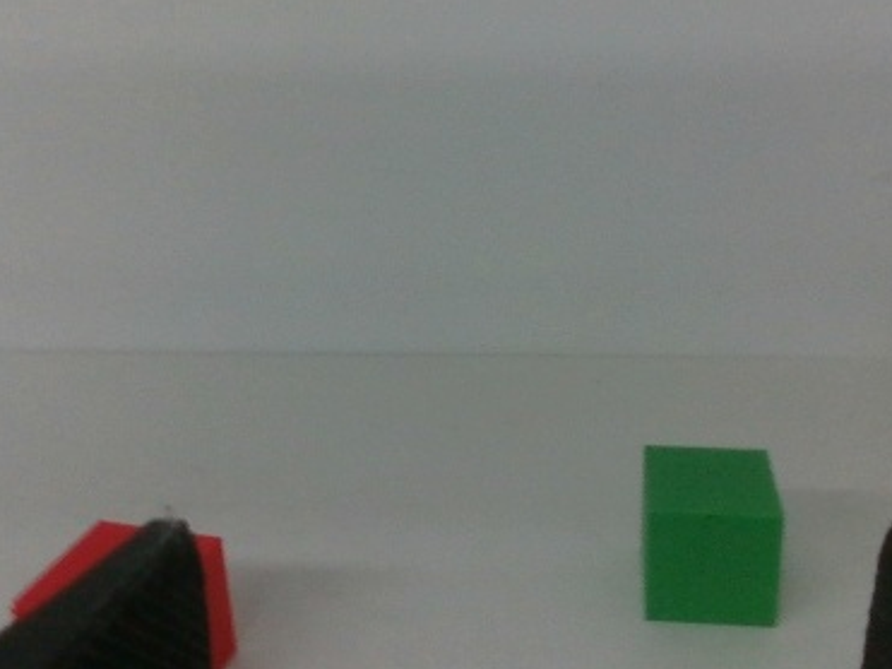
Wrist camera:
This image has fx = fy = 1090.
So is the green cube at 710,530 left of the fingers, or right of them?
right
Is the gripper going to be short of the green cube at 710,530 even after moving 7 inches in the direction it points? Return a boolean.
true
